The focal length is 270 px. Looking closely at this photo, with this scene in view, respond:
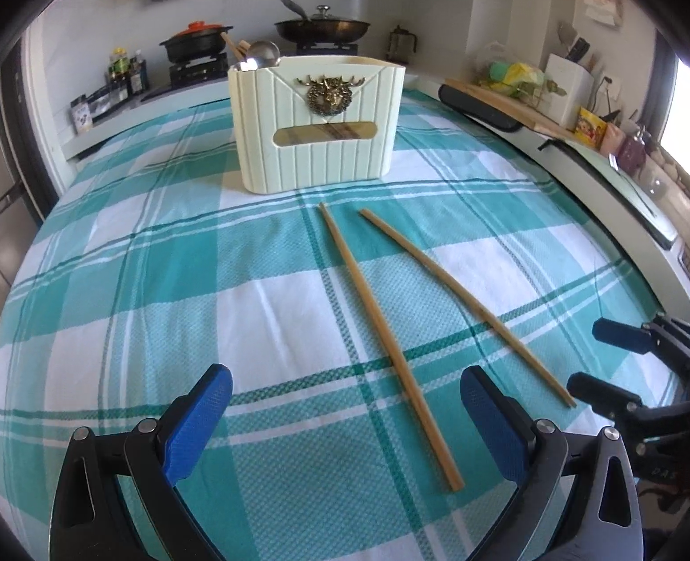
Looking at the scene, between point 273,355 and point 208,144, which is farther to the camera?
point 208,144

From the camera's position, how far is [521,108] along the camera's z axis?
42.4 cm

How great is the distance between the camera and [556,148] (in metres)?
0.316

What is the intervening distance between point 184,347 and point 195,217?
0.135 m

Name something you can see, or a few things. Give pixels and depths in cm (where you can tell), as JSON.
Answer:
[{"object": "red-lidded pot", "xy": [196, 39]}, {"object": "pan", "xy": [322, 27]}, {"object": "cream utensil holder", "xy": [318, 127], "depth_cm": 21.7}, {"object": "table", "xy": [124, 305], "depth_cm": 16.1}, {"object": "spoon", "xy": [262, 54]}]

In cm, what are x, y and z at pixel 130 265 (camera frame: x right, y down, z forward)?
(-18.8, -1.5, 18.6)

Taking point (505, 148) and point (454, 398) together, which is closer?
point (454, 398)

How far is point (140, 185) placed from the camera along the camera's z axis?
272 mm

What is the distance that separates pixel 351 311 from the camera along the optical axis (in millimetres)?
173

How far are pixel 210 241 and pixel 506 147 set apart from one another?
514 millimetres

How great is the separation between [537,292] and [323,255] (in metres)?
0.183

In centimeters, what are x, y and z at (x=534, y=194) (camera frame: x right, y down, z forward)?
(26.6, -12.4, 30.7)

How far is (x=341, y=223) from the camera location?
227 millimetres

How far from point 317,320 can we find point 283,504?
109mm

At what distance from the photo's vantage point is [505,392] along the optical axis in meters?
0.140

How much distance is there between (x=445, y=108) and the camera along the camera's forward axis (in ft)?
1.871

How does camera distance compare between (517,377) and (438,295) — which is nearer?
(517,377)

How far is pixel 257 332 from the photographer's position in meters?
0.159
